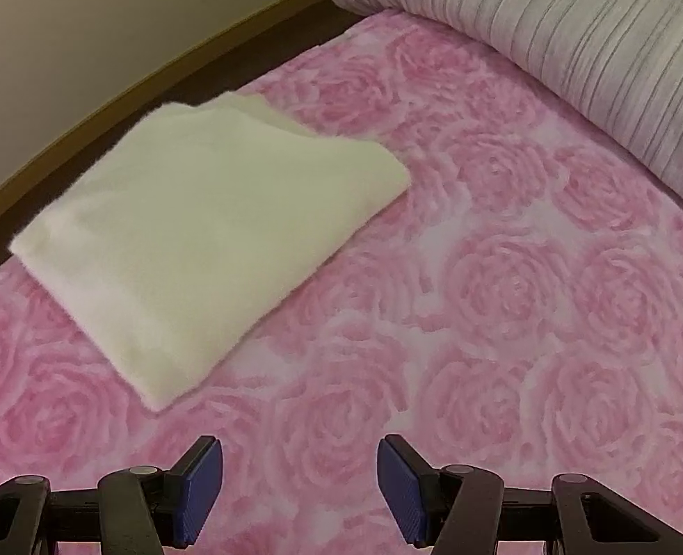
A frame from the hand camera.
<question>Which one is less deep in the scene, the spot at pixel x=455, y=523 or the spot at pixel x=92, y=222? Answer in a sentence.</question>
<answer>Of the spot at pixel x=455, y=523 and the spot at pixel x=92, y=222, the shallower in depth is the spot at pixel x=455, y=523.</answer>
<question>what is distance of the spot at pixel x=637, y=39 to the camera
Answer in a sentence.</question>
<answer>Relative to the camera, the spot at pixel x=637, y=39 sits at a depth of 46.9cm.</answer>
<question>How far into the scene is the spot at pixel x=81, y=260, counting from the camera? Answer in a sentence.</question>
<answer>By my estimate, the spot at pixel x=81, y=260 is 41.3cm from the camera.</answer>
